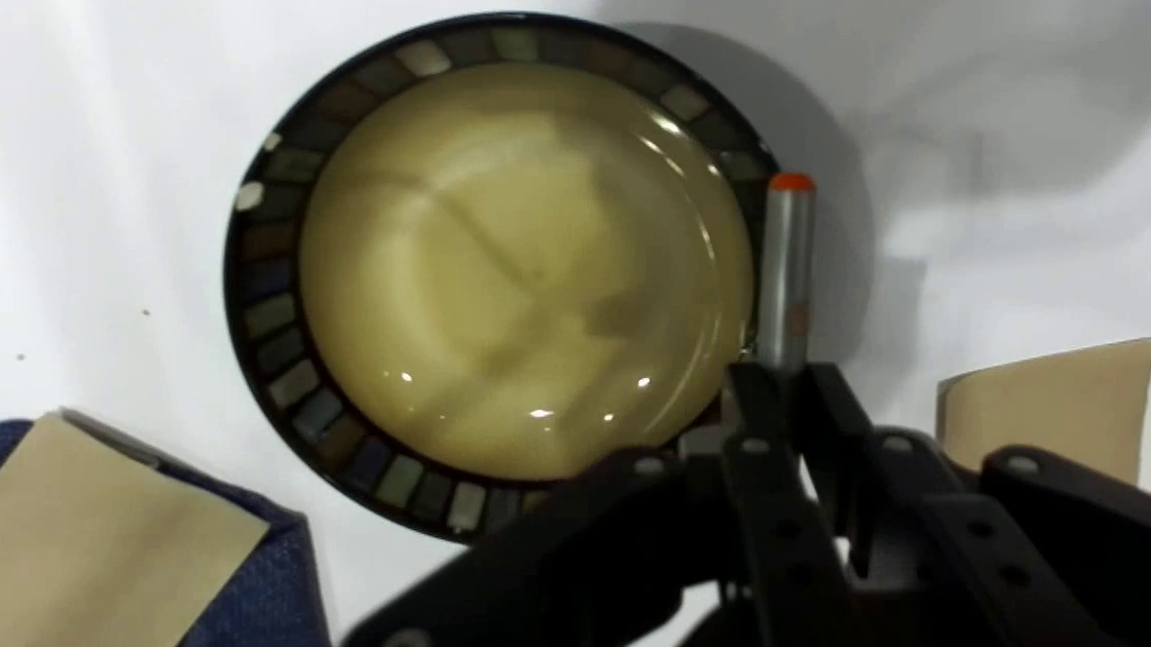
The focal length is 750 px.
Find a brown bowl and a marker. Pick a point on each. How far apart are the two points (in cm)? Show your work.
Brown bowl: pixel (461, 278), depth: about 30.3 cm
Marker: pixel (787, 267), depth: about 15.9 cm
Gap across the image: about 10.3 cm
Depth gap = 30.3 - 15.9 = 14.4 cm
Total distance = sqrt(gap across the image^2 + depth gap^2) = sqrt(10.3^2 + 14.4^2) = 17.7 cm
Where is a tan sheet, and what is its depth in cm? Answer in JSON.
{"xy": [1060, 411], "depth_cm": 36.4}
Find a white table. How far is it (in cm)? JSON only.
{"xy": [91, 153], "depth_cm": 27.9}
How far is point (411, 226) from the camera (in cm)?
29.1
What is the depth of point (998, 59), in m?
0.288
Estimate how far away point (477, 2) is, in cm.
26.7
